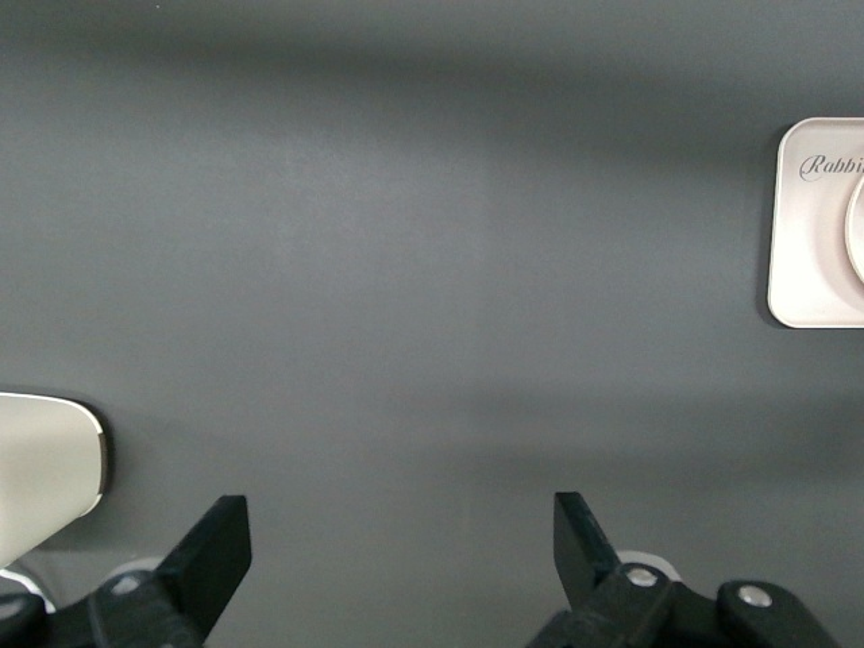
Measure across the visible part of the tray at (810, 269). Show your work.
Real span ≈ 22.5 cm
Opposite edges: (815, 118), (815, 328)
Span in the image = 328 - 118 = 210 px
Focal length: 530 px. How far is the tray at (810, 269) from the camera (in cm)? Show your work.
Depth = focal length * real span / span in the image = 530 * 22.5 / 210 = 56.8 cm
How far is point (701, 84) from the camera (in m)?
0.546
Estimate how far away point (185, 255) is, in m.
0.562
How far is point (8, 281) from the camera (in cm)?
56.3
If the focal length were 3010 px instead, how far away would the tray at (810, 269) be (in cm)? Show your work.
Depth = focal length * real span / span in the image = 3010 * 22.5 / 210 = 322.5 cm
